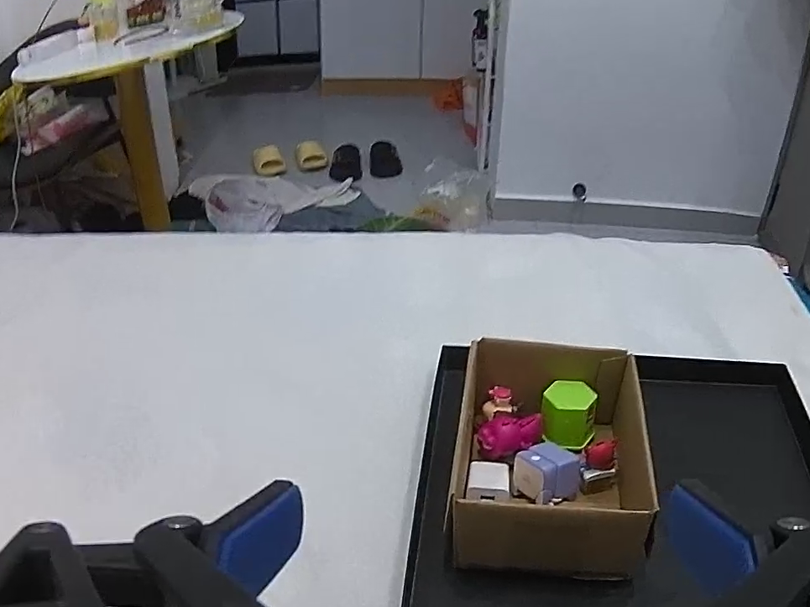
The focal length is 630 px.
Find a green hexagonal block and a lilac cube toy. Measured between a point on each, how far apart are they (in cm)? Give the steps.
Green hexagonal block: at (568, 410), depth ≈ 57.3 cm
Lilac cube toy: at (547, 473), depth ≈ 52.4 cm
Difference in the image plane ≈ 5.4 cm
Depth difference = 57.3 − 52.4 = 4.9 cm
Straight-line distance = √(difference in the image plane² + depth difference²) = √(5.4² + 4.9²) = 7.3 cm
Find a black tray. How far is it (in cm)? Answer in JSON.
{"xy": [730, 443], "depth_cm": 63.3}
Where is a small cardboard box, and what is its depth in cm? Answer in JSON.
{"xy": [547, 531], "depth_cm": 45.2}
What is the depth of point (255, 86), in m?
2.863
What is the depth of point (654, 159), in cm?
182.4
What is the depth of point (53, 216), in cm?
136.1
